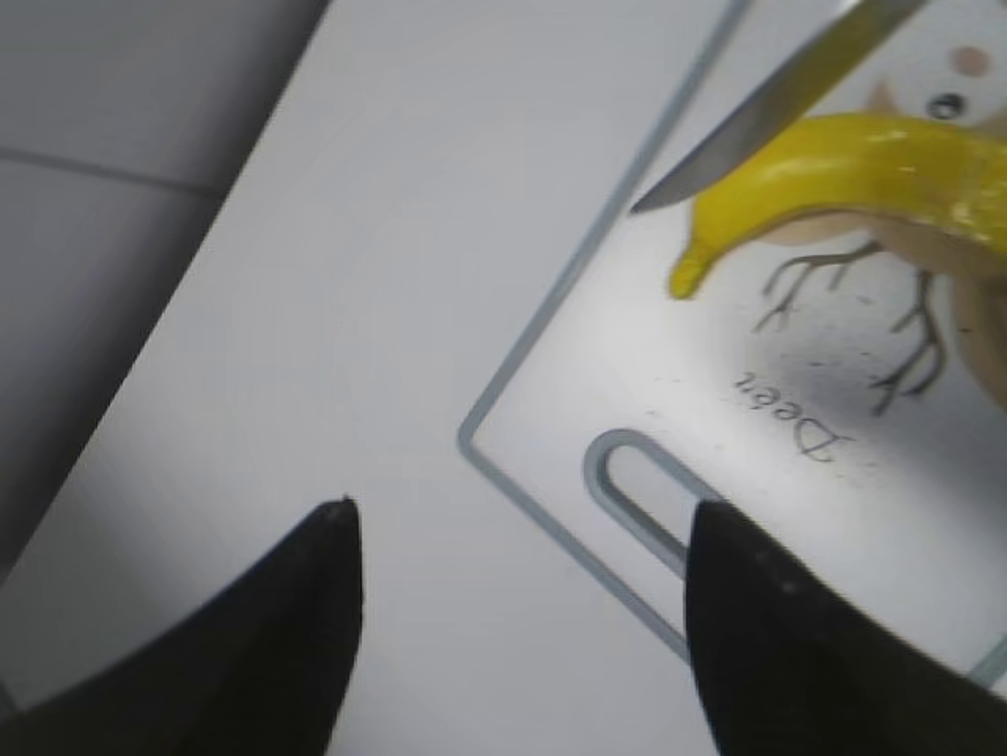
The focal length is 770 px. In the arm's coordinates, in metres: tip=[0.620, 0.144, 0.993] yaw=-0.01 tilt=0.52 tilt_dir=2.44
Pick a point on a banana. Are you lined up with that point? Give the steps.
Banana: pixel (897, 166)
Spot straight below the gripper: (729, 418)
Error right in the image ~ 0.058 m
Error up in the image ~ 0.094 m
Image right, in the arm's axes = (cos(yaw), sin(yaw)) = (cos(-0.01), sin(-0.01)) = (1.000, -0.010)
Image up, in the arm's axes = (-sin(yaw), cos(yaw)) = (0.010, 1.000)
Move = error right * image right + error up * image up = 0.058 * (1.000, -0.010) + 0.094 * (0.010, 1.000) = (0.059, 0.093) m
Goal = tip + move = (0.620, 0.144) + (0.059, 0.093) = (0.679, 0.237) m
Length of the move = sqrt(0.059**2 + 0.093**2) = 0.110 m
Lined up (within 0.02 m)? 0.110 >= 0.02, so no
